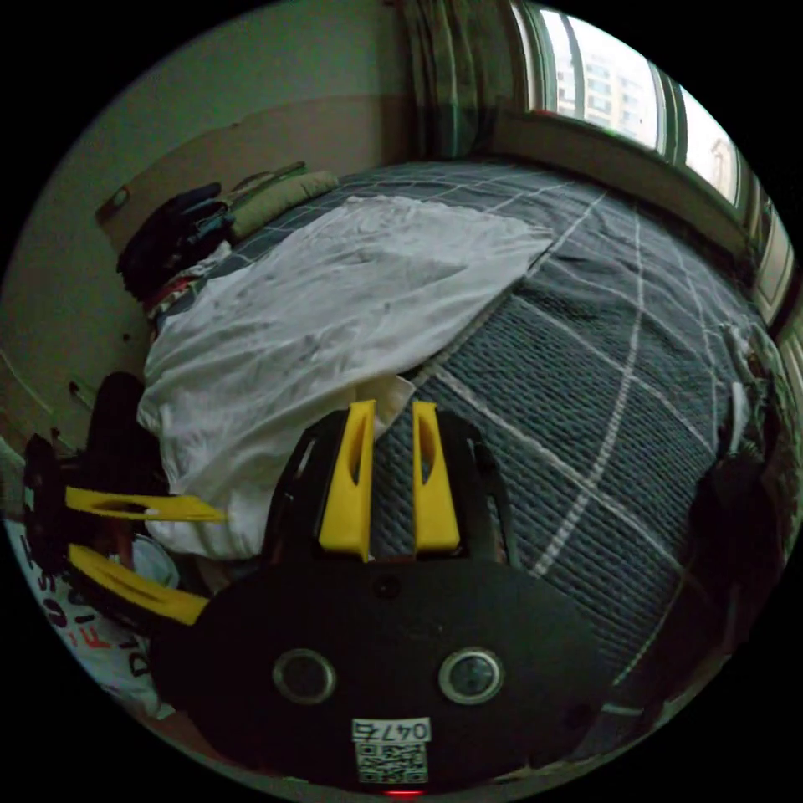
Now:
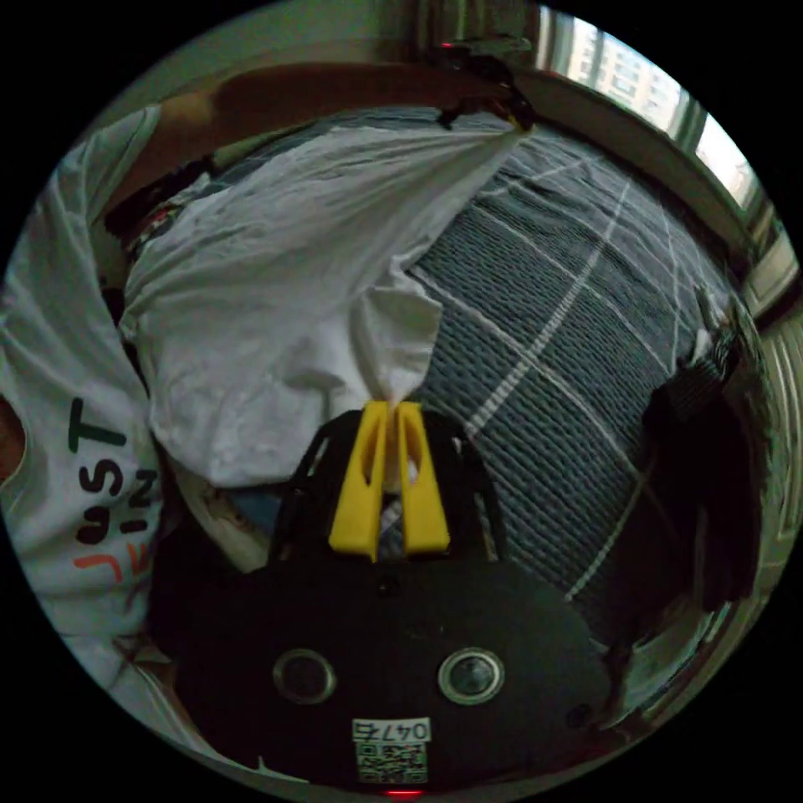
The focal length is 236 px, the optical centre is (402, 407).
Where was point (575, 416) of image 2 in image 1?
[630, 540]
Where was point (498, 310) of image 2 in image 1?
[556, 435]
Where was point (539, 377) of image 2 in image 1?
[598, 508]
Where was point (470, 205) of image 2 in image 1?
[508, 294]
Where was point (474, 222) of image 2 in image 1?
[517, 319]
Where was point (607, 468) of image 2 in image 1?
[655, 576]
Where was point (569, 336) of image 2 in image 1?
[624, 450]
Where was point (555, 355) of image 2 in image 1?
[613, 477]
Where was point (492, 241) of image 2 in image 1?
[538, 341]
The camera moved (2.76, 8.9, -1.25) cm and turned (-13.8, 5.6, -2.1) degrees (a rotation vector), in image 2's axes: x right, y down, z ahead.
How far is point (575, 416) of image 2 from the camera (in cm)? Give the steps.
Match in image 1: (630, 540)
Lens distortion: too large to triangulate
Depth: about 20.8 cm
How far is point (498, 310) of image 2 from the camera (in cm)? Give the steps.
Match in image 1: (556, 435)
Lens distortion: too large to triangulate
Depth: about 23.9 cm
